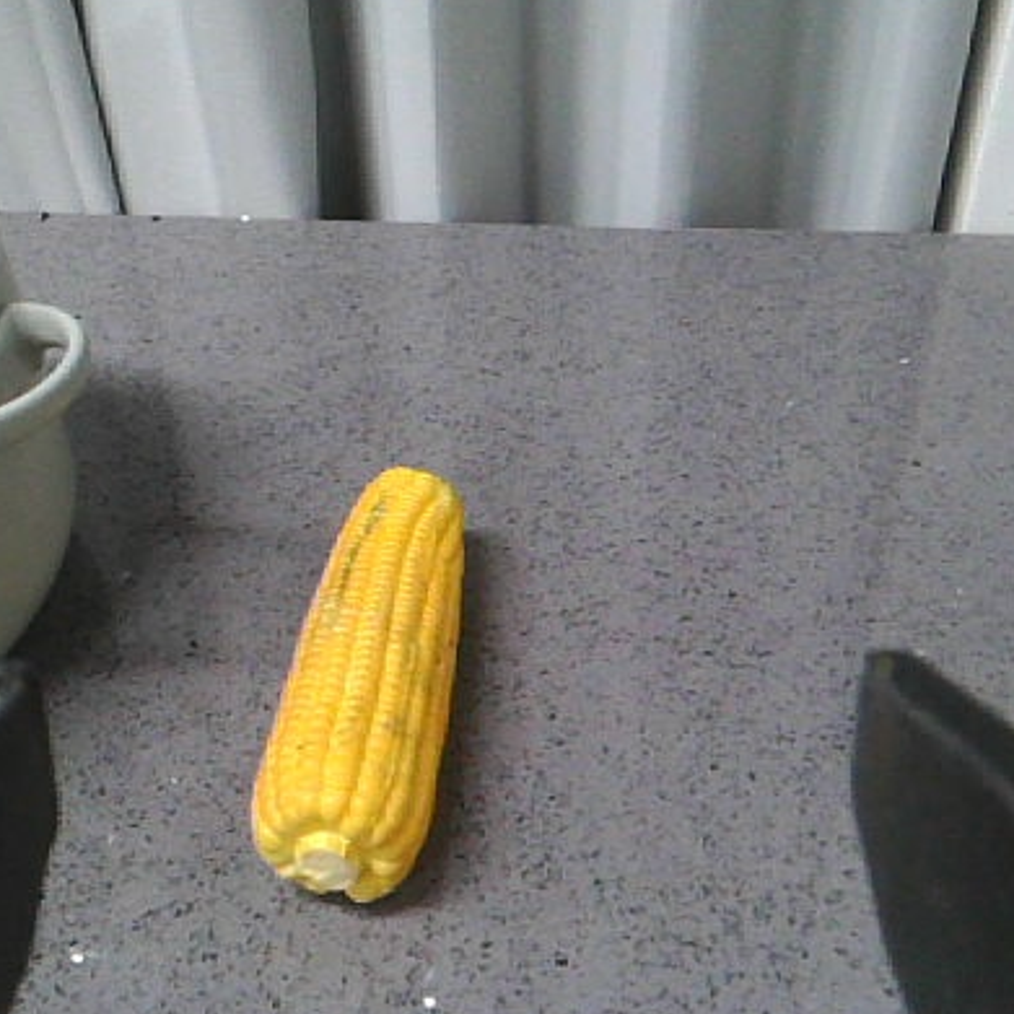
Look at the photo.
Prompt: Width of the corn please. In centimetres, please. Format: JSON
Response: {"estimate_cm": 4.7}

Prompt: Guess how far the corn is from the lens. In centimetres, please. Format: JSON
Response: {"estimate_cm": 34.0}

